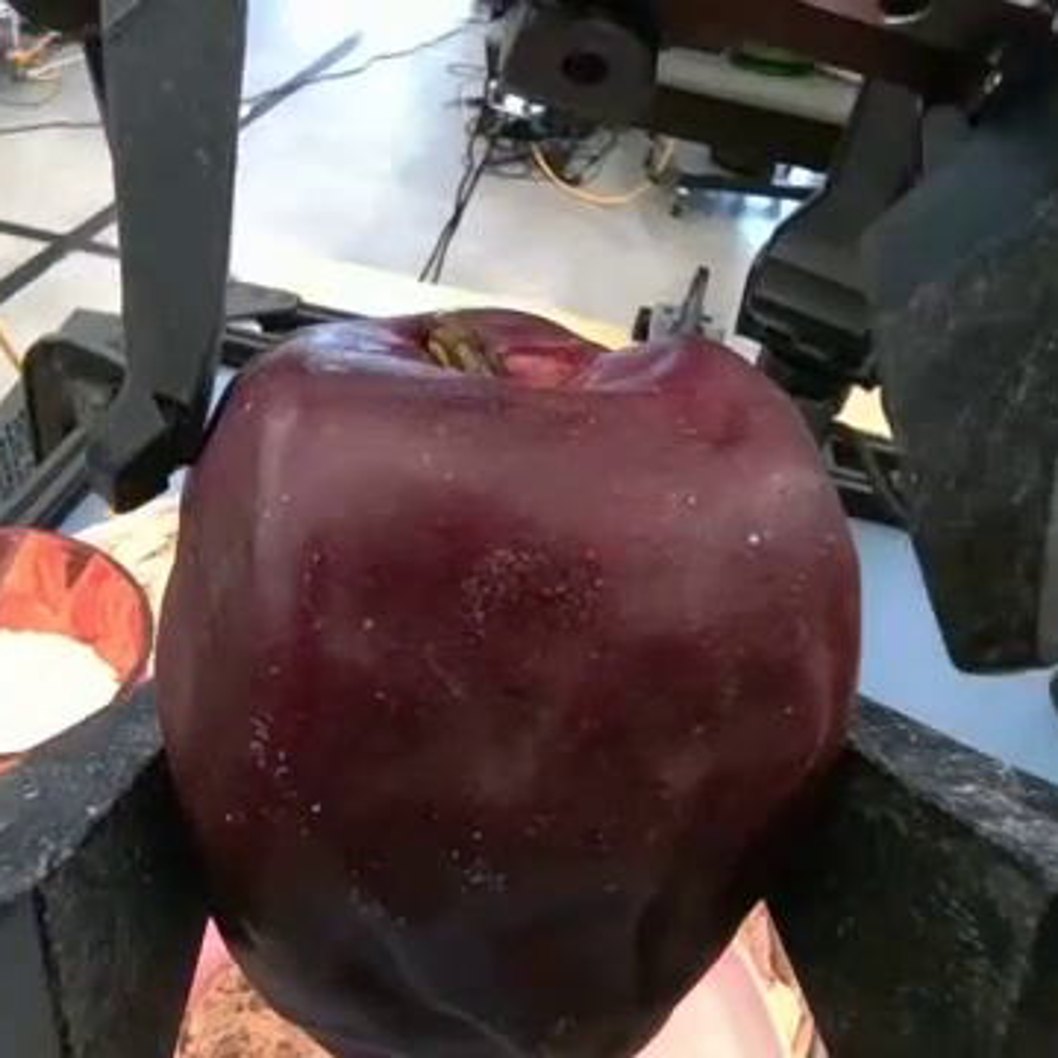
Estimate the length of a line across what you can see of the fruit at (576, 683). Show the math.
Actual size ≈ 5.9 cm
Endpoints: (157, 683), (856, 683)
Size in the image = 856 - 157 = 699 px
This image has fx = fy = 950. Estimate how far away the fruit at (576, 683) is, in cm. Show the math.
Depth = focal length · actual size / size in the image = 950 · 5.9 / 699 = 8.0 cm
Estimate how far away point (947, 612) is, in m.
0.10
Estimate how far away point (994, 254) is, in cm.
11.1
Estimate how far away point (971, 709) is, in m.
0.46
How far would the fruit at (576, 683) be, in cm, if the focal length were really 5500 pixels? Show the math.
Depth = focal length · actual size / size in the image = 5500 · 5.9 / 699 = 46.4 cm
